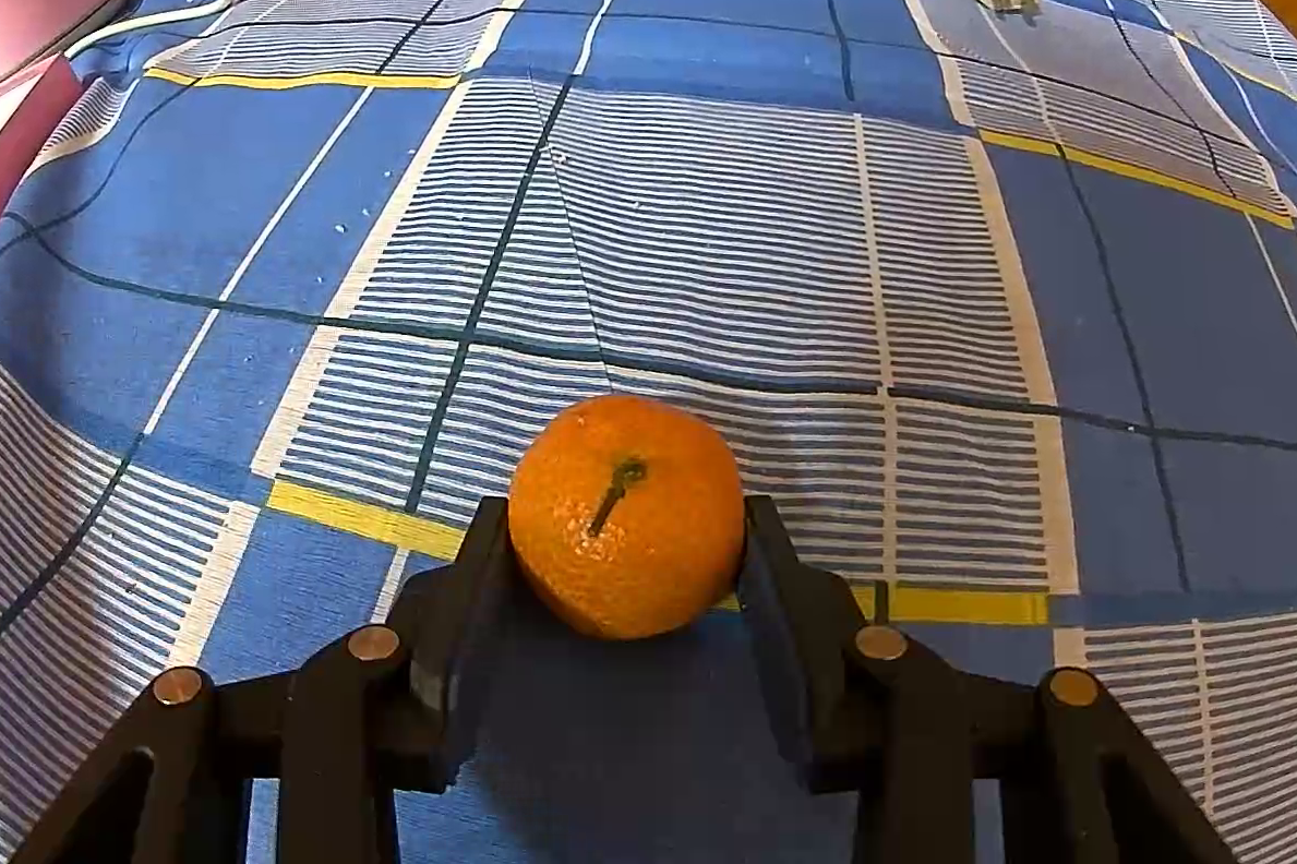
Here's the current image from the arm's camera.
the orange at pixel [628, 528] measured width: 4 centimetres
